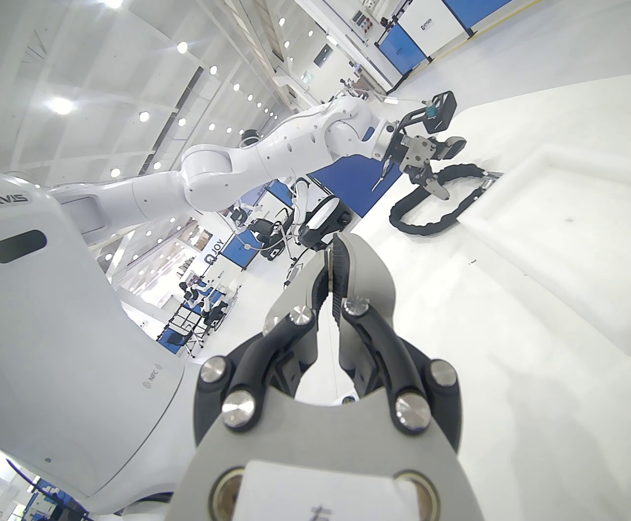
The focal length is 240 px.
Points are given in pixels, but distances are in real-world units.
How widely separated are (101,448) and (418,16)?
18.294 feet

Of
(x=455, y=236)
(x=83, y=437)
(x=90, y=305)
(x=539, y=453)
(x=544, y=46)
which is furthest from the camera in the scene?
(x=544, y=46)

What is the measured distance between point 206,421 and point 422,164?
19.43 inches

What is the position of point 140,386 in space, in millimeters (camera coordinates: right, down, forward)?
(-245, 181, 300)

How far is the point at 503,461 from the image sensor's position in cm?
18.7

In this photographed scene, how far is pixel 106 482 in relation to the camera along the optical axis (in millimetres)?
227

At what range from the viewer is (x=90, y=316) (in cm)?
28.9

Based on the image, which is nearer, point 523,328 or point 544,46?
point 523,328

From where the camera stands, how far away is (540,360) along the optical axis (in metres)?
0.217

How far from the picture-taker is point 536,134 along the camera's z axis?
0.396m

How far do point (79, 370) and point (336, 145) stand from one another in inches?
20.48

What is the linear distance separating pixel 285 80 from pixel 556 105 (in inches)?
275.27

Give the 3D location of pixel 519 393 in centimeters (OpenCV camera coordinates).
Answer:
(18.4, 13.3, 21.2)

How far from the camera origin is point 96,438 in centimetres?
23.7

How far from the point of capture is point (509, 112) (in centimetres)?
49.7

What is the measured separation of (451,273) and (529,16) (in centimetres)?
356.0

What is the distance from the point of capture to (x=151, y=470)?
254 mm

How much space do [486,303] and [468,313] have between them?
0.025m

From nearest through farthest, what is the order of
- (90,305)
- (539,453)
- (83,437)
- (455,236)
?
(539,453) < (83,437) < (90,305) < (455,236)

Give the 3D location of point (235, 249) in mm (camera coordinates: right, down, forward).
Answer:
(-1818, -43, 4997)

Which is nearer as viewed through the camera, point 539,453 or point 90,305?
point 539,453

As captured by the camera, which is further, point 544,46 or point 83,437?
point 544,46

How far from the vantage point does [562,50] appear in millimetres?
1435
